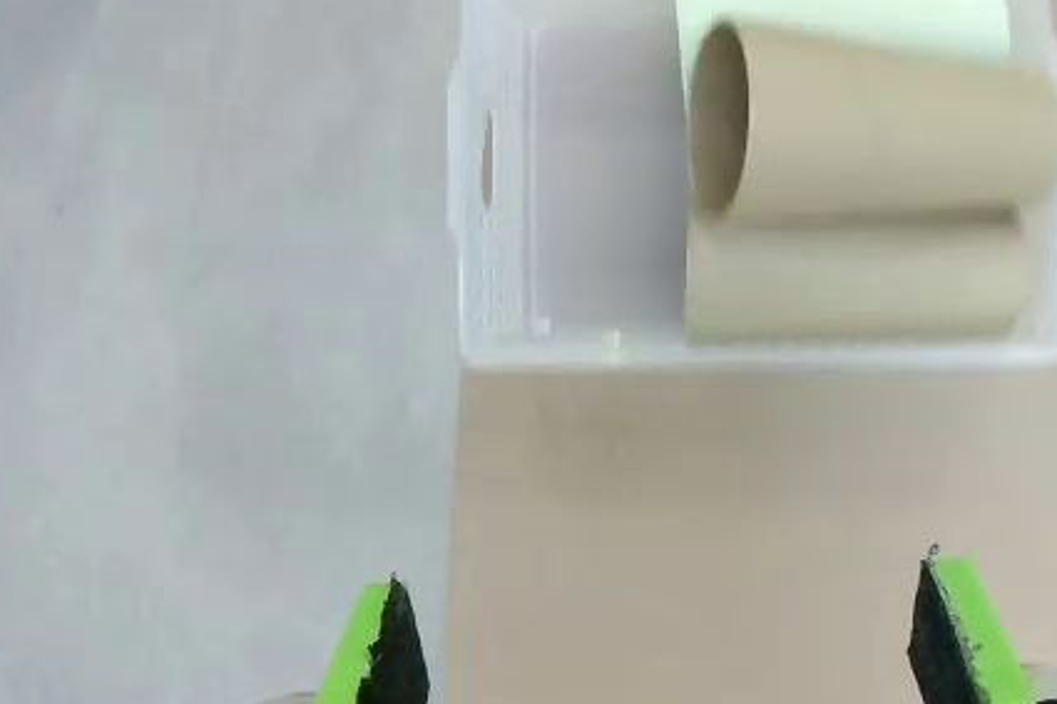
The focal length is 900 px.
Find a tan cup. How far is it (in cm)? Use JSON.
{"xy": [816, 133], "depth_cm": 32.8}
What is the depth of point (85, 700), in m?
1.60
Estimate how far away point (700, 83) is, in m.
0.39
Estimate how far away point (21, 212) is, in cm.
160.5
